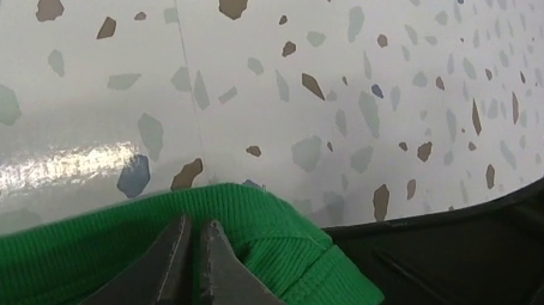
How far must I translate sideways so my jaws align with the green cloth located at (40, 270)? Left by 4.5 cm.
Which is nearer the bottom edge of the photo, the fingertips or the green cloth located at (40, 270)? The green cloth located at (40, 270).
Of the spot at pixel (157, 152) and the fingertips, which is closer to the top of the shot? The spot at pixel (157, 152).
